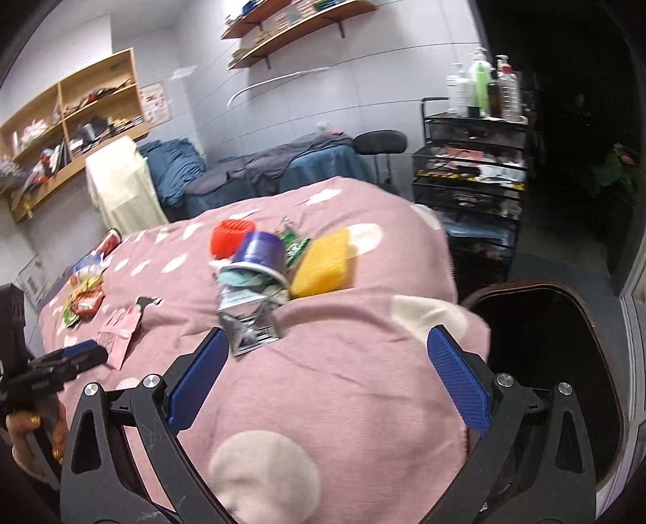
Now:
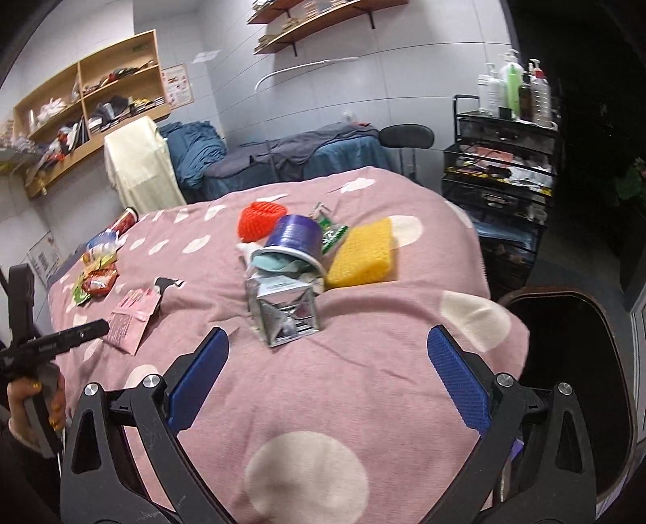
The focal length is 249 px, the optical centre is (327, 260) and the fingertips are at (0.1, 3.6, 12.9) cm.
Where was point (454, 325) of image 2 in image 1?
[406, 328]
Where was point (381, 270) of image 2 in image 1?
[336, 279]
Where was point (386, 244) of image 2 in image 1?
[342, 254]
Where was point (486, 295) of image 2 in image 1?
[451, 296]
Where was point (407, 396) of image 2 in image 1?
[355, 397]
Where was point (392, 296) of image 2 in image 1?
[344, 304]
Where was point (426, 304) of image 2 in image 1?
[376, 309]
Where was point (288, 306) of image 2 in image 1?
[247, 317]
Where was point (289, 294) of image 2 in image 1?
[247, 306]
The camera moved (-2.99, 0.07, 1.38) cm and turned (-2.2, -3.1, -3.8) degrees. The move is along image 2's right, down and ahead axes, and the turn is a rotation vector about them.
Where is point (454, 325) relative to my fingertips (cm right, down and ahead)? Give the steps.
Match in image 1: (406, 328)
Lens distortion: too large to triangulate
Depth by eye: about 16.9 cm
Right of the camera: about 9.7 cm
Down from the camera: about 5.0 cm
Offset = (right, down, depth) - fingertips = (9.7, 5.0, 16.9) - (0.1, 3.6, 12.9) = (9.6, 1.4, 4.0) cm
Would the fingertips close on that exact spot? no
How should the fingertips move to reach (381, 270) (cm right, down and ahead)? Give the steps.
Match in image 1: (336, 279)
Lens distortion: small
With the camera's turn undone = (336, 279) rotated by (2.2, 3.1, 3.8) degrees = (349, 270)
Parallax in x = 349 - 381 = -32 px
Pixels from centre = 349 - 327 = 22 px
Depth = (focal length * move right - pixels from centre * move ahead) / parallax = (249 * (-2.99) - 22 * 1.38) / (-32) = (-744.51 - 30.36) / (-32) = -774.87 / (-32) = 24.2 cm
Right of the camera = (x - centre x) * depth / focal length = (381 - 327) * 24.2 / 249 = 5.2 cm
Down from the camera = (y - centre y) * depth / focal length = (270 - 260) * 24.2 / 249 = 1.0 cm
Offset = (right, down, depth) - fingertips = (5.2, 1.0, 24.2) - (0.1, 3.6, 12.9) = (5.1, -2.6, 11.3) cm
Would the fingertips close on that exact spot? no
